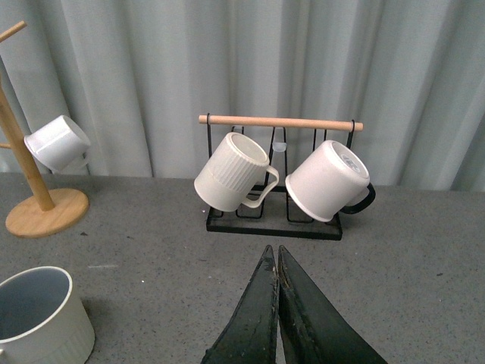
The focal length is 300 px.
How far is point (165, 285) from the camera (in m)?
0.414
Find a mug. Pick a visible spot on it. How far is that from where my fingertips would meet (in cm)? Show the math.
Where the fingertips would meet: at (266, 253), depth ≈ 10.0 cm
Mug: at (238, 163), depth ≈ 41.9 cm
Forward = object depth − fingertip depth = 41.9 − 10.0 = 31.9 cm
Right of the fingertips ≈ -1.4 cm
Down from the fingertips ≈ -5.3 cm
Distance = √(forward² + right² + down²) = √(31.9² + (-1.4)² + (-5.3)²) = 32.4 cm
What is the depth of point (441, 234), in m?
0.503
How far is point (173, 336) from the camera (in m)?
0.353
